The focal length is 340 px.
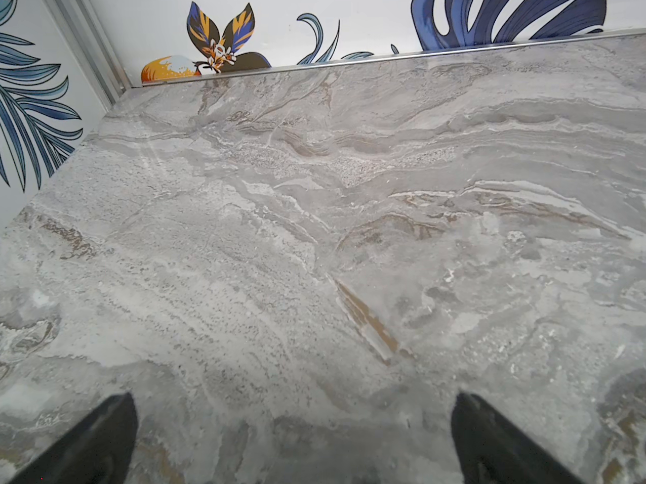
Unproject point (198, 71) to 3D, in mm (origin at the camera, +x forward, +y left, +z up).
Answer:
(437, 170, 217)

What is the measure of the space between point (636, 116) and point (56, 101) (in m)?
0.518

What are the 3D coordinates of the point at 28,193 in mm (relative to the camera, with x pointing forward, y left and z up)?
(298, 281, 43)

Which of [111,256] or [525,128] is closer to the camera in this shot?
[111,256]

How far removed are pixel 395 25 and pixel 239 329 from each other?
36.5 cm

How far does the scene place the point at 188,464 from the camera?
148 millimetres

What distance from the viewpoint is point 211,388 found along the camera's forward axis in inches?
6.57

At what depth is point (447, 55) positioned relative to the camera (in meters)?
0.364

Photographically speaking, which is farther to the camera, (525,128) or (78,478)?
(525,128)

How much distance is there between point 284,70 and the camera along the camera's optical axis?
41.8 centimetres

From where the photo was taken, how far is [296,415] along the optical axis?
0.515 ft

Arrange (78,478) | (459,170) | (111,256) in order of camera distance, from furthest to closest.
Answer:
(459,170) → (111,256) → (78,478)

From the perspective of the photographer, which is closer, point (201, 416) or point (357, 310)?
point (201, 416)

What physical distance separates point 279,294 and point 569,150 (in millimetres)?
224

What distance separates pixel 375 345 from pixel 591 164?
193 millimetres

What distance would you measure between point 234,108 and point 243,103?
0.012 meters

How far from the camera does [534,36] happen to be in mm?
396

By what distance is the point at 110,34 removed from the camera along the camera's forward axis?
0.401m

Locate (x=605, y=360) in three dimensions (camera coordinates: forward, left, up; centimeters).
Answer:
(16.3, -12.3, -4.8)

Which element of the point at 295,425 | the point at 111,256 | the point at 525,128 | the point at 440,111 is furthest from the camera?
the point at 440,111

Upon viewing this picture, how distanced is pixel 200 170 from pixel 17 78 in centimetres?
20.2

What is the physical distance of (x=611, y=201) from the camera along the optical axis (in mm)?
220

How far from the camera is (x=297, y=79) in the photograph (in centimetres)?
36.7
